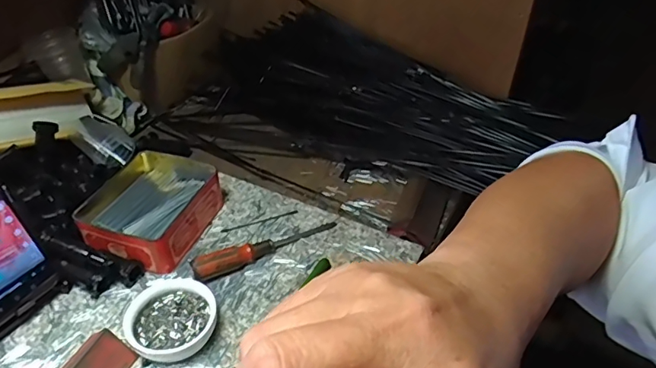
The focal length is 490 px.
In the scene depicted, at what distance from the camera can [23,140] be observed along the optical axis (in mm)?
534

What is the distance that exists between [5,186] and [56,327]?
0.145 meters

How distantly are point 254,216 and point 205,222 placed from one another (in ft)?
0.172

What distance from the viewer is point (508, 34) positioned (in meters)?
0.665

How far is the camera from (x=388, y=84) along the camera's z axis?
675mm

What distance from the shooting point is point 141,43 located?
671 mm

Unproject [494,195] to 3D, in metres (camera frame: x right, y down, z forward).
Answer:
(0.100, 0.007, 0.296)

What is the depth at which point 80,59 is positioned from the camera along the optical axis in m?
0.690

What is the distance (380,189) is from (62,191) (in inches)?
14.04

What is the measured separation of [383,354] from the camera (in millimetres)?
136

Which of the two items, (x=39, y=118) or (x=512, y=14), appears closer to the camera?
(x=39, y=118)

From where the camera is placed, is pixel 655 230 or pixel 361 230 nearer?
pixel 655 230

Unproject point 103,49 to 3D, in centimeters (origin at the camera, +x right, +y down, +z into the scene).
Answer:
(-31.4, -18.8, 69.2)

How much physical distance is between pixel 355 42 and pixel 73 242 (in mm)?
457

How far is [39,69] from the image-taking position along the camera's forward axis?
68.4 cm

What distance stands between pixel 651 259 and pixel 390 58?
0.480 m

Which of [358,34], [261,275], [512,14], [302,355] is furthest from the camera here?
[358,34]

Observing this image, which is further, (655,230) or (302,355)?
(655,230)

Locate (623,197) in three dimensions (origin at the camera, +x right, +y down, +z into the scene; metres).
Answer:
(0.179, 0.008, 0.299)

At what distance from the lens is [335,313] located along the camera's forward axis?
0.150 metres

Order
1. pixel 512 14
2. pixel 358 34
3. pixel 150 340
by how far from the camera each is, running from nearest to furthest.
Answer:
pixel 150 340, pixel 512 14, pixel 358 34

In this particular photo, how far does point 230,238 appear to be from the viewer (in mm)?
516

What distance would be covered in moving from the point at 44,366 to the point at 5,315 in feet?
0.187
